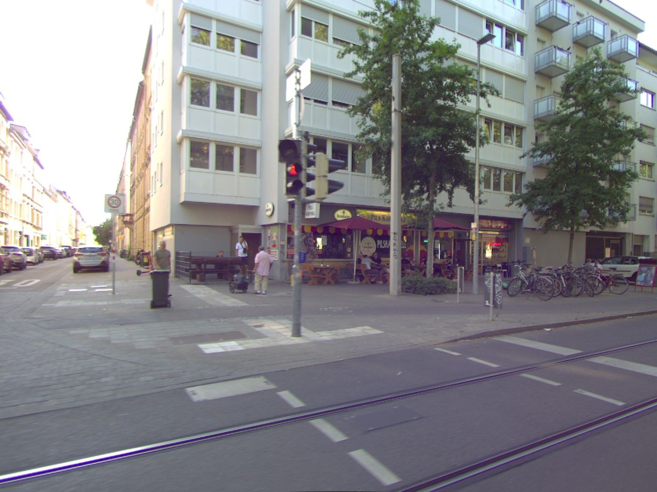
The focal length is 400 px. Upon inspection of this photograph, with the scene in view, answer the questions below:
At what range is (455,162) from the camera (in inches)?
598

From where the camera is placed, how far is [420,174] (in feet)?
54.9

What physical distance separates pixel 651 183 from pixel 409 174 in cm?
2843

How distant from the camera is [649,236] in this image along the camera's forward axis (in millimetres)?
31991

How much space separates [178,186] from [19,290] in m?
7.58

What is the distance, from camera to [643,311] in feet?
34.7

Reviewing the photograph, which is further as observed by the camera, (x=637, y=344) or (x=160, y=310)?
(x=160, y=310)

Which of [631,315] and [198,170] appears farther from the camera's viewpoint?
[198,170]

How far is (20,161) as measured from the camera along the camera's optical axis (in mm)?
53039

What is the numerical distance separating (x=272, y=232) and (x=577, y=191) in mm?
13600

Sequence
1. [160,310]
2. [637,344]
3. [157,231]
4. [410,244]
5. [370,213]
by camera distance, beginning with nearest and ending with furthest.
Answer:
[637,344] < [160,310] < [370,213] < [410,244] < [157,231]

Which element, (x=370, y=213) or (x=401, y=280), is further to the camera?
(x=370, y=213)

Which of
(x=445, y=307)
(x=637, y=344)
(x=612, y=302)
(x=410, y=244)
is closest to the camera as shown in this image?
(x=637, y=344)

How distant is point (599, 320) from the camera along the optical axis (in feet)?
29.9

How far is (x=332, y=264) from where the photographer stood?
1709 centimetres

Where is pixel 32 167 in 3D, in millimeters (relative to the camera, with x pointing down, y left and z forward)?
(-11359, 44724, 62576)

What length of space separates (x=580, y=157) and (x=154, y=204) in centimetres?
2256

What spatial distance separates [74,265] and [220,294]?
53.4ft

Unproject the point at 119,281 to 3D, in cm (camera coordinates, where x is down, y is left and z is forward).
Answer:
(136, 832, 1634)

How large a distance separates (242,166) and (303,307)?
11393mm

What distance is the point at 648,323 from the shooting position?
29.1 feet

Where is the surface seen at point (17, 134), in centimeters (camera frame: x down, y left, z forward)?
(-1379, 4002, 5329)

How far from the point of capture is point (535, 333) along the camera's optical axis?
752 centimetres
